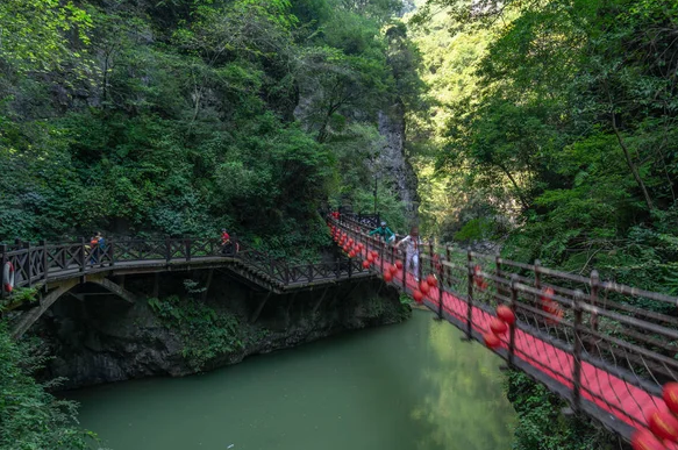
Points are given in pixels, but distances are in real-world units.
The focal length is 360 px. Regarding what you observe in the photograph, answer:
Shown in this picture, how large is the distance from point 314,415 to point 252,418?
1.54 meters

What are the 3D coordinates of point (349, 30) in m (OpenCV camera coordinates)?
(0.55, -10.18, 18.79)

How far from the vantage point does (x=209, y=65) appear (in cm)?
1452

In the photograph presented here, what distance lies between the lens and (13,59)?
667cm

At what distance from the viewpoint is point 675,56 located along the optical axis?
601 cm

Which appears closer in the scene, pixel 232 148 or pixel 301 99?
pixel 232 148

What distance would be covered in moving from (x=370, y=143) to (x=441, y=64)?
15210 millimetres

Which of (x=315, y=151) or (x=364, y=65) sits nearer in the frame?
(x=315, y=151)

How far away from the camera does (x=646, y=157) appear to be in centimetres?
573

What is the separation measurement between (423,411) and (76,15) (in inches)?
515

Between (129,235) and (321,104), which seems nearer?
(129,235)

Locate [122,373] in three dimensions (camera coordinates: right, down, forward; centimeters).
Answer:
(-620, 427, 1022)

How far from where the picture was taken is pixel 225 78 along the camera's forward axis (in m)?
14.8

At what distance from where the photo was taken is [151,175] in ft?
39.7

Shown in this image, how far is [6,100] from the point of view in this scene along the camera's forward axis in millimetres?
7124

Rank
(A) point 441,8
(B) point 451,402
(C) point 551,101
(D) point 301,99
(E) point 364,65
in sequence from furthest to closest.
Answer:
(D) point 301,99 → (E) point 364,65 → (B) point 451,402 → (A) point 441,8 → (C) point 551,101

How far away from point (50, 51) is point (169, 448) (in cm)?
897

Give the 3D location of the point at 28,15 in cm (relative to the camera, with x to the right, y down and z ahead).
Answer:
(-639, -431, 734)

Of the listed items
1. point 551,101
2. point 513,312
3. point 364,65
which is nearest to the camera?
point 513,312

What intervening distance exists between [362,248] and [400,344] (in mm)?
5674

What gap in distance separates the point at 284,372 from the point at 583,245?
8.88 meters

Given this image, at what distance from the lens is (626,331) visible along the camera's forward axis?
254 cm

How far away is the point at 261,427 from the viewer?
8.54 m
